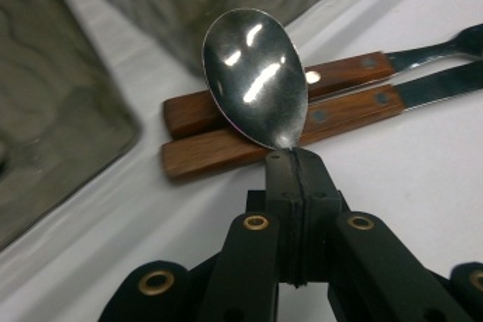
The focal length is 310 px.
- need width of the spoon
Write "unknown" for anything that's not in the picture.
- 0.03 m
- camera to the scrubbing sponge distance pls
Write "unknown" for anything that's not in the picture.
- unknown
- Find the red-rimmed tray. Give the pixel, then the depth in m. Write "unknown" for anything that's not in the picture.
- unknown
